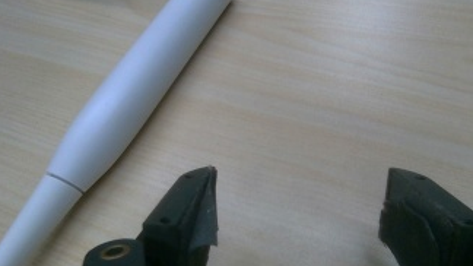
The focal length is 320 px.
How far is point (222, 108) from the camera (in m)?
0.16
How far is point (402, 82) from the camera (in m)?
0.16
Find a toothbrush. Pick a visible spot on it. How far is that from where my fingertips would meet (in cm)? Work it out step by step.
Where the fingertips would meet: at (296, 186), depth: about 11.2 cm
Toothbrush: at (117, 110), depth: about 14.4 cm
Ahead = object depth - fingertip depth = 14.4 - 11.2 = 3.2 cm
Right of the fingertips: about -7.9 cm
Down from the fingertips: about -3.3 cm
Distance = sqrt(ahead^2 + right^2 + down^2) = sqrt(3.2^2 + (-7.9)^2 + (-3.3)^2) = 9.1 cm
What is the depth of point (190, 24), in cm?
16.9
